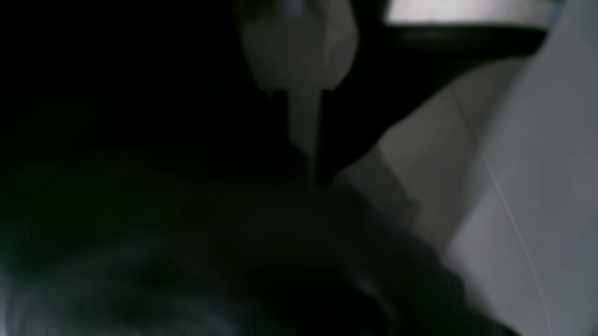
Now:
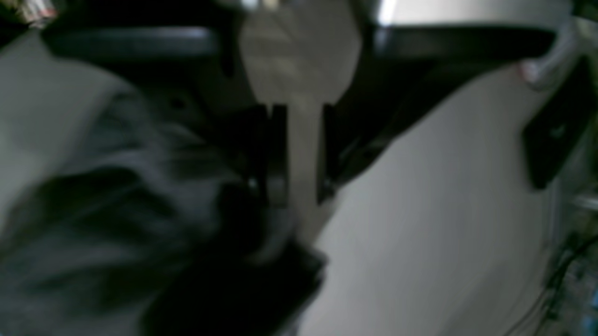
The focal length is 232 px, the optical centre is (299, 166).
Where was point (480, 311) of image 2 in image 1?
out of view
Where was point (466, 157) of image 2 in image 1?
out of view
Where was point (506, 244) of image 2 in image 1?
out of view
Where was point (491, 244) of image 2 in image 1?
out of view
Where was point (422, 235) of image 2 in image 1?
out of view
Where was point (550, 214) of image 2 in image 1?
out of view
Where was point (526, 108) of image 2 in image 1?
out of view
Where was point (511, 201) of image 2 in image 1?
out of view
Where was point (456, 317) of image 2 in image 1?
out of view
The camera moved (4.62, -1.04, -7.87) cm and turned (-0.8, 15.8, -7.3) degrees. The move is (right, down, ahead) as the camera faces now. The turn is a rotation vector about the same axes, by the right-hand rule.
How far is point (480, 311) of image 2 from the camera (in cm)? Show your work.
Match in image 1: out of view, so can't triangulate
Estimated depth ≈ 44.2 cm
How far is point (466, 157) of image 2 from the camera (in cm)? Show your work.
Match in image 1: out of view, so can't triangulate
Estimated depth ≈ 38.0 cm
